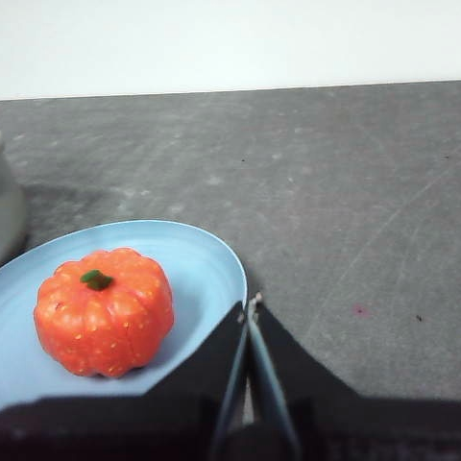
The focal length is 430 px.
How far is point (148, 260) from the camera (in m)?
0.274
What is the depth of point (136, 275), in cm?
26.0
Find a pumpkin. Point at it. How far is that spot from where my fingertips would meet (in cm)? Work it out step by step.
Where the fingertips would meet: at (248, 312), depth ~ 13.4 cm
Pumpkin: at (103, 311), depth ~ 23.9 cm
Forward = object depth - fingertip depth = 23.9 - 13.4 = 10.5 cm
Right of the fingertips ~ -8.0 cm
Down from the fingertips ~ 2.0 cm
Distance = sqrt(forward**2 + right**2 + down**2) = sqrt(10.5**2 + (-8.0)**2 + 2.0**2) = 13.4 cm
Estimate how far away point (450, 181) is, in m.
0.417
